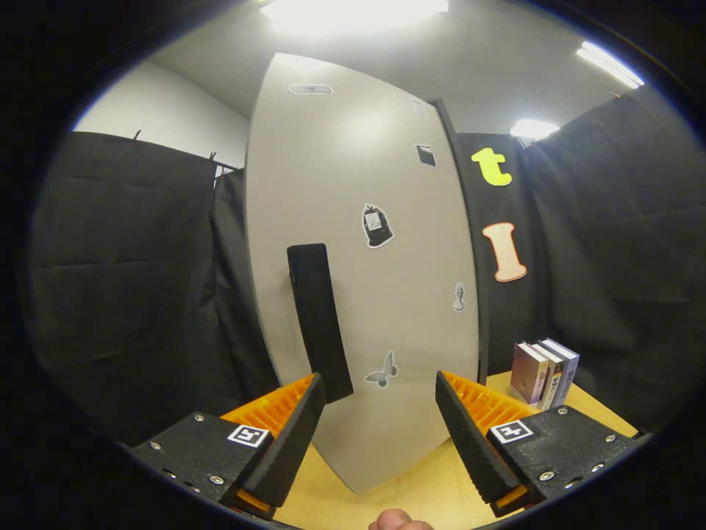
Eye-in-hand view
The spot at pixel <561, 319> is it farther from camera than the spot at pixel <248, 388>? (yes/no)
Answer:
no
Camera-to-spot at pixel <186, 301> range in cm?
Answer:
approx. 88.0 centimetres
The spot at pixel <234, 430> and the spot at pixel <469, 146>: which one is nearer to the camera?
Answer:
the spot at pixel <234, 430>
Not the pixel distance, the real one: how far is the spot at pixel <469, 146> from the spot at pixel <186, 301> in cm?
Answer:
approx. 157.9 centimetres
